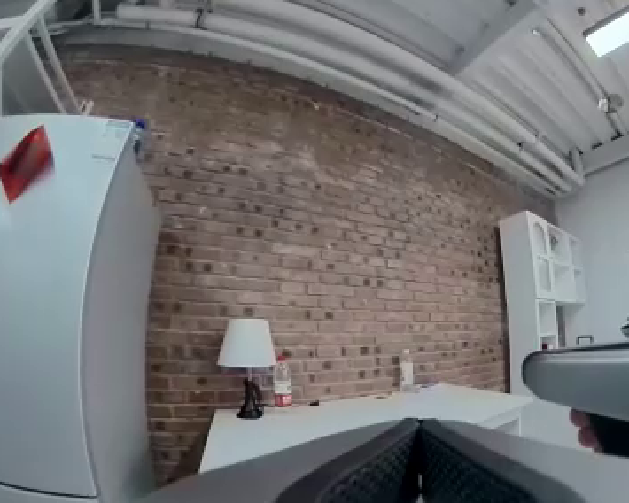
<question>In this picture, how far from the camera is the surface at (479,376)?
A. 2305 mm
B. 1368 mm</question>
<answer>B. 1368 mm</answer>
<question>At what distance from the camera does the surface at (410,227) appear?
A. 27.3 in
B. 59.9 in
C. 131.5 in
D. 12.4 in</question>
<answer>B. 59.9 in</answer>
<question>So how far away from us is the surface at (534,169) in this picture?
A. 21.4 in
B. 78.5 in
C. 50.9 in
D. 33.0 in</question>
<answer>B. 78.5 in</answer>
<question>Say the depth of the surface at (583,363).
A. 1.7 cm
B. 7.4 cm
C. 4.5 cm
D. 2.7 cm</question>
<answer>B. 7.4 cm</answer>
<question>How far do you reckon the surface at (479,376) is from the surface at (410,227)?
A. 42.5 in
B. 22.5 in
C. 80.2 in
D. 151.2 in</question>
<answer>A. 42.5 in</answer>
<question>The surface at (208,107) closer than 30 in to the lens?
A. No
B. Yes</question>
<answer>A. No</answer>
